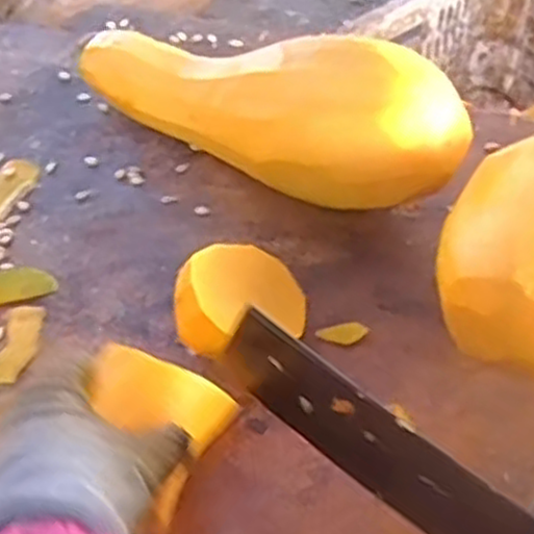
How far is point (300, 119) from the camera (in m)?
0.55
